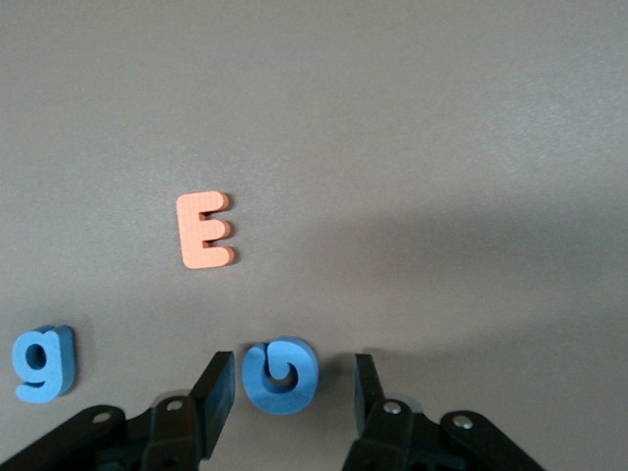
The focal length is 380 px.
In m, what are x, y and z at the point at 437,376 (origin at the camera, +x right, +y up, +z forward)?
(0.052, -0.060, 0.159)

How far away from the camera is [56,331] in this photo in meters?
0.169

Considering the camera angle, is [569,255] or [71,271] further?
[71,271]

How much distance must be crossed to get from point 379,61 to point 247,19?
0.059 metres

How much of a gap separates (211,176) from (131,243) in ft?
0.155

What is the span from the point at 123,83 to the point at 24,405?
156 mm

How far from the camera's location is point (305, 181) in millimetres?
162

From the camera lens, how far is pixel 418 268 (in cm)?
15.9

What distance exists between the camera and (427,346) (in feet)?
0.522

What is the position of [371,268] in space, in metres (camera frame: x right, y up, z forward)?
(0.024, -0.014, 0.160)

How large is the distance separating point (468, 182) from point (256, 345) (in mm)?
111

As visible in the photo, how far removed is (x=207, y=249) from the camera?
0.159m

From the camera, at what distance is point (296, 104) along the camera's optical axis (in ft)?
0.530

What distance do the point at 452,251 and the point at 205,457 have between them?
11.9 cm

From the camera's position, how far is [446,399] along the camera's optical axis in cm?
15.9

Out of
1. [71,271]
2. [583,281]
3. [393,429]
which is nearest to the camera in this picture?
[393,429]

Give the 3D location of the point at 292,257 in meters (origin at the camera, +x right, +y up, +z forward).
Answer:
(-0.009, -0.010, 0.164)

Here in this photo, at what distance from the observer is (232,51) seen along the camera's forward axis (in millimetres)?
163

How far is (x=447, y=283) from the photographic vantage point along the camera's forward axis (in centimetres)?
15.8

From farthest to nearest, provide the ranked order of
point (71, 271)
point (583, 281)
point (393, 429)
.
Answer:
point (71, 271)
point (583, 281)
point (393, 429)

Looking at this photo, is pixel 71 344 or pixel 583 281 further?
pixel 71 344

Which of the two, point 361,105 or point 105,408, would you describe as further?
point 361,105
